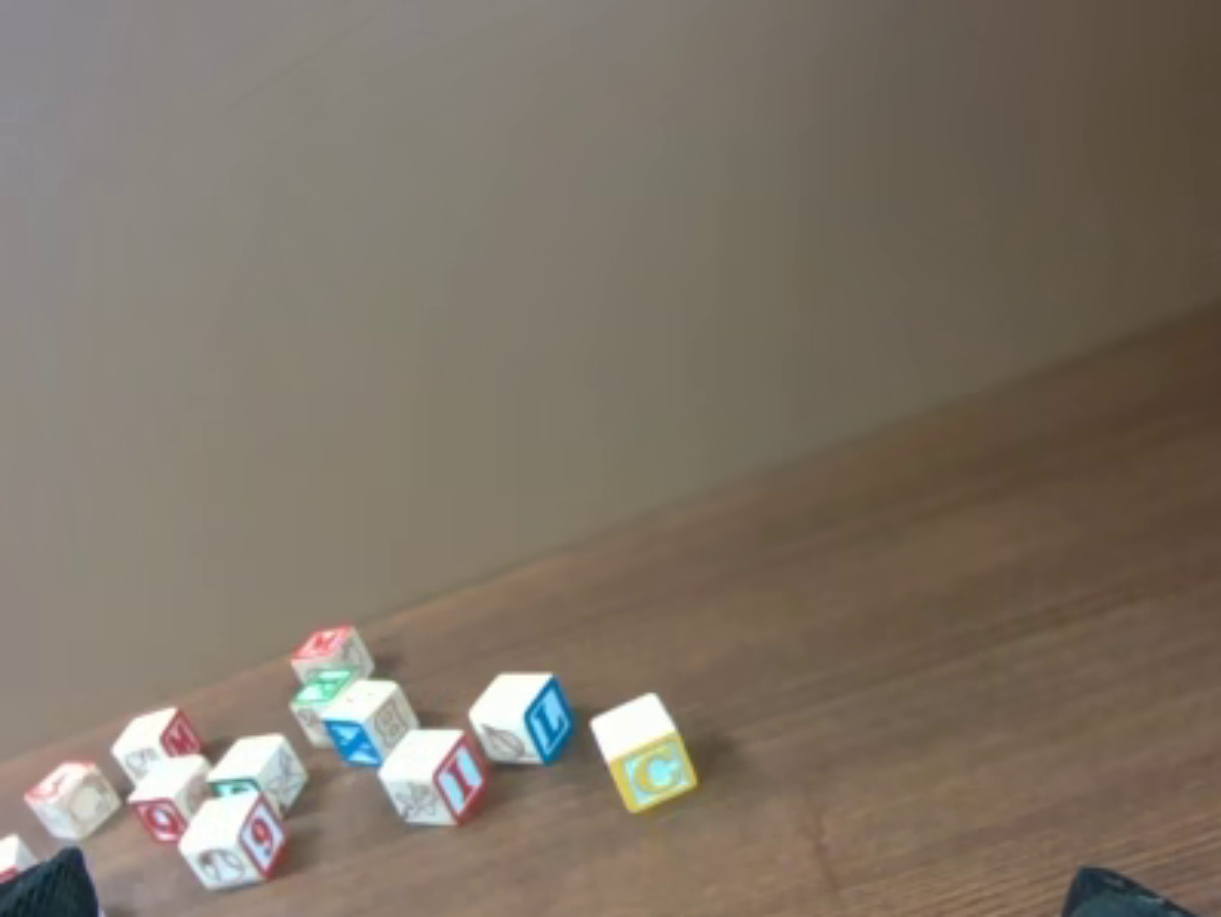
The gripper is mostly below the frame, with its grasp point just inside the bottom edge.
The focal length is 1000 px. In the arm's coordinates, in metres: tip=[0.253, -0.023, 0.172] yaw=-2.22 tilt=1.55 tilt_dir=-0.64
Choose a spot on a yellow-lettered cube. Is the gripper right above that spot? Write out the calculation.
Yellow-lettered cube: pixel (636, 737)
Spot straight below the gripper: below the image
Gap right in the image ≈ -0.034 m
Gap up in the image ≈ 0.245 m
Image right, in the arm's axes = (cos(yaw), sin(yaw)) = (cos(-2.22), sin(-2.22)) = (-0.605, -0.797)
Image up, in the arm's axes = (-sin(yaw), cos(yaw)) = (0.797, -0.605)
Move = gap right · image right + gap up · image up = -0.034 · (-0.605, -0.797) + 0.245 · (0.797, -0.605) = (0.216, -0.121) m
Goal = tip + move = (0.253, -0.023) + (0.216, -0.121) = (0.469, -0.144) m
Length of the move = √(0.216² + (-0.121)²) = 0.248 m
Lined up (within 0.02 m)? 0.248 ≥ 0.02, so no
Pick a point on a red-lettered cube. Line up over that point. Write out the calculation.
Red-lettered cube: pixel (167, 798)
Spot straight below the gripper: below the image
Gap right in the image ≈ -0.274 m
Gap up in the image ≈ 0.312 m
Image right, in the arm's axes = (cos(yaw), sin(yaw)) = (cos(-2.22), sin(-2.22)) = (-0.605, -0.797)
Image up, in the arm's axes = (-sin(yaw), cos(yaw)) = (0.797, -0.605)
Move = gap right · image right + gap up · image up = -0.274 · (-0.605, -0.797) + 0.312 · (0.797, -0.605) = (0.414, 0.030) m
Goal = tip + move = (0.253, -0.023) + (0.414, 0.030) = (0.667, 0.007) m
Length of the move = √(0.414² + 0.030²) = 0.415 m
Already lined up (within 0.02 m)? 0.415 ≥ 0.02, so no
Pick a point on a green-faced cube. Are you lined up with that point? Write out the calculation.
Green-faced cube: pixel (262, 768)
Spot straight below the gripper: below the image
Gap right in the image ≈ -0.221 m
Gap up in the image ≈ 0.312 m
Image right, in the arm's axes = (cos(yaw), sin(yaw)) = (cos(-2.22), sin(-2.22)) = (-0.605, -0.797)
Image up, in the arm's axes = (-sin(yaw), cos(yaw)) = (0.797, -0.605)
Move = gap right · image right + gap up · image up = -0.221 · (-0.605, -0.797) + 0.312 · (0.797, -0.605) = (0.382, -0.013) m
Goal = tip + move = (0.253, -0.023) + (0.382, -0.013) = (0.635, -0.036) m
Length of the move = √(0.382² + (-0.013)²) = 0.382 m
Lined up (within 0.02 m)? 0.382 ≥ 0.02, so no
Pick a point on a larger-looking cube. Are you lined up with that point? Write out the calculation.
Larger-looking cube: pixel (372, 719)
Spot straight below the gripper: below the image
Gap right in the image ≈ -0.167 m
Gap up in the image ≈ 0.328 m
Image right, in the arm's axes = (cos(yaw), sin(yaw)) = (cos(-2.22), sin(-2.22)) = (-0.605, -0.797)
Image up, in the arm's axes = (-sin(yaw), cos(yaw)) = (0.797, -0.605)
Move = gap right · image right + gap up · image up = -0.167 · (-0.605, -0.797) + 0.328 · (0.797, -0.605) = (0.362, -0.065) m
Goal = tip + move = (0.253, -0.023) + (0.362, -0.065) = (0.615, -0.088) m
Length of the move = √(0.362² + (-0.065)²) = 0.368 m
Lined up (within 0.02 m)? 0.368 ≥ 0.02, so no
